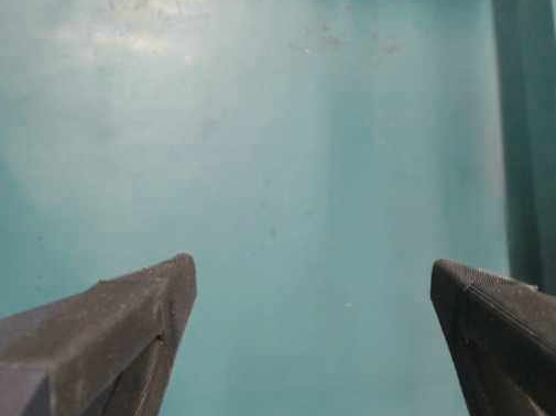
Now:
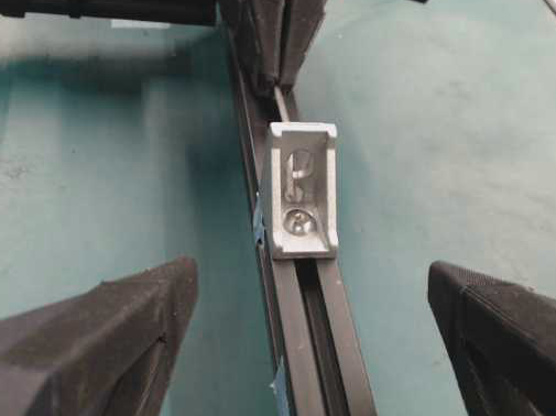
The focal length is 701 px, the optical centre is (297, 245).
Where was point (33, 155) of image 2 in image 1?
[401, 36]
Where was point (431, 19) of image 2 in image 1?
out of view
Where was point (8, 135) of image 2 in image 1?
[381, 17]
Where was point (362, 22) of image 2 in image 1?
out of view
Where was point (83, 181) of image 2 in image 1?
[439, 61]
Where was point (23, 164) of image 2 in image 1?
[395, 43]
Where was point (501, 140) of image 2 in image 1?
out of view
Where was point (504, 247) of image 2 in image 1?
out of view
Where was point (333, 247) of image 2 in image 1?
out of view
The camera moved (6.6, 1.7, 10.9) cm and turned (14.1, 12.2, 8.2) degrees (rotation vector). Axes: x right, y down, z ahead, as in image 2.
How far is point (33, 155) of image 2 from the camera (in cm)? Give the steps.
In image 1: (401, 36)
Lens distortion: small
With the camera's turn undone = (401, 36) rotated by (-14.1, -12.2, -8.2) degrees = (232, 213)
Shift in x = 232 - 33 = 199 px
Pixels from centre = 232 - 297 = -65 px
Depth = (focal length × move right - pixels from centre × move ahead) / shift = (701 × 6.6 - (-65) × 10.9) / 199 = (4626.6 - (-708.5)) / 199 = 5335.1 / 199 = 26.8 cm
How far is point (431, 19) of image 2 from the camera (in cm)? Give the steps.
In image 1: out of view, so can't triangulate
Depth ≈ 39.2 cm
